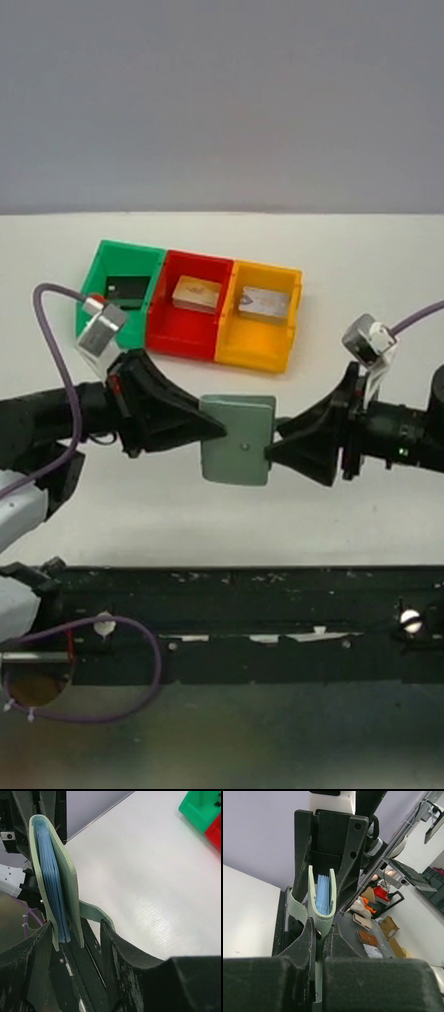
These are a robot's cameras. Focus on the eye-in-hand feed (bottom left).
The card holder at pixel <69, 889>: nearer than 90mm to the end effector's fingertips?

yep

